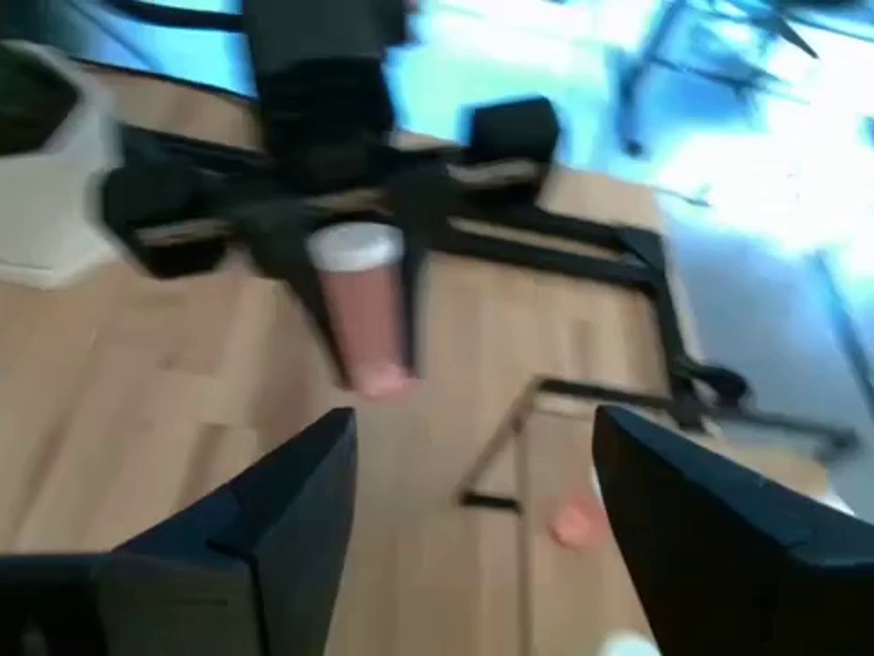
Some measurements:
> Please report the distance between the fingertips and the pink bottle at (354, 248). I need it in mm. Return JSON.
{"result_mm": 133}
